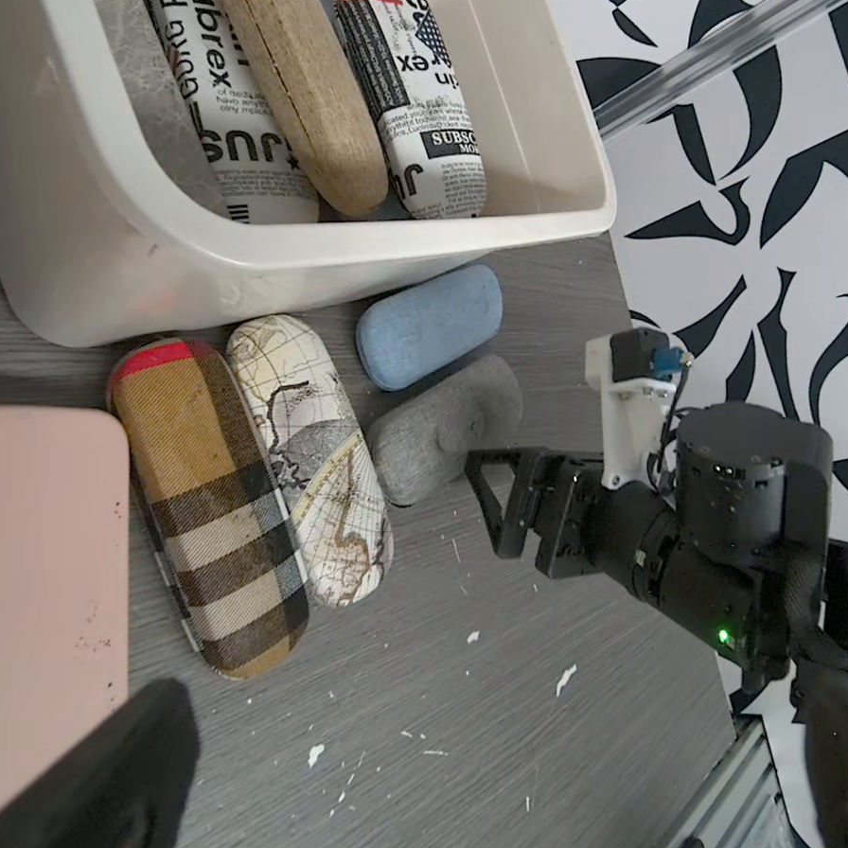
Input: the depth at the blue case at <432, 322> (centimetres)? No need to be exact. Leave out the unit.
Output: 45
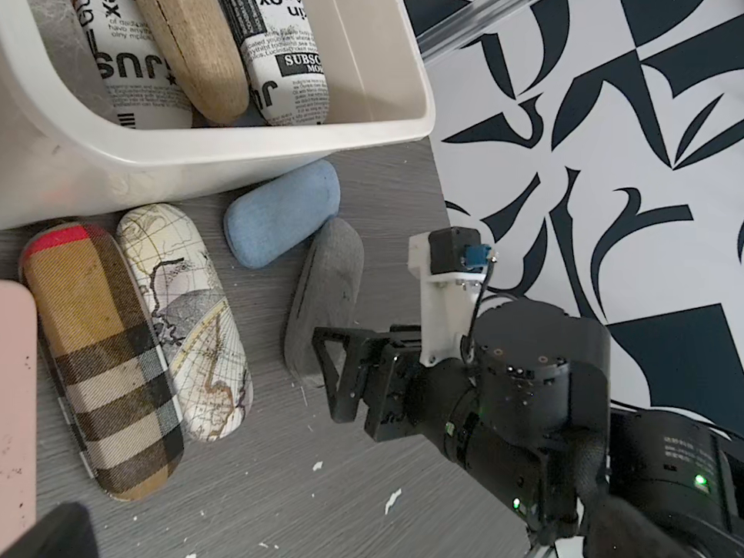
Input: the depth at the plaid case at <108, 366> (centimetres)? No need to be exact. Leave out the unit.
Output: 29
